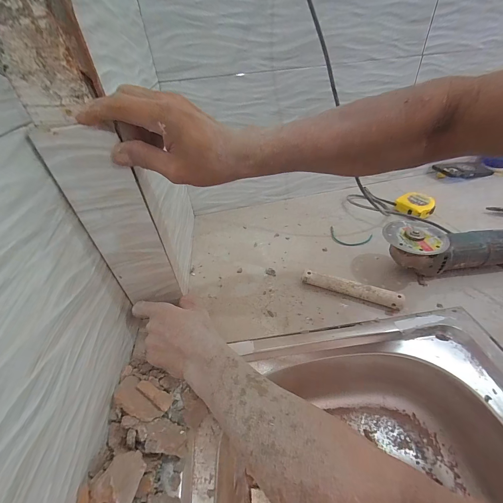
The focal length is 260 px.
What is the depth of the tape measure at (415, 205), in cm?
60.9
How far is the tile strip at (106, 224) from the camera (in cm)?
32.4
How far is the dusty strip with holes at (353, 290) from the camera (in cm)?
43.0
